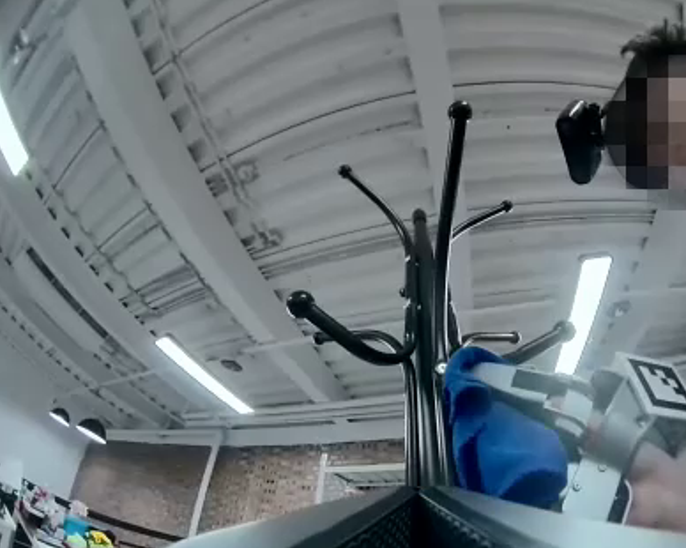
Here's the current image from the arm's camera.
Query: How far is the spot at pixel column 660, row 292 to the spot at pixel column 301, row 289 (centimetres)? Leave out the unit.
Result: 313.7
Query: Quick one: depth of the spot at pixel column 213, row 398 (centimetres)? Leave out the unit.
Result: 341.2
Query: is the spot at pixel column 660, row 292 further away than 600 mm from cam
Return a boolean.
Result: true
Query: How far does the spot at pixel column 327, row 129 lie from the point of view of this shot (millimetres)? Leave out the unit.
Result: 1663
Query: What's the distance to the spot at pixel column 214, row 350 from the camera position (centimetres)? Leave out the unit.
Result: 308.8
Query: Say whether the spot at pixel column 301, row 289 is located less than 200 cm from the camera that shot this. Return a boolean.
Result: false
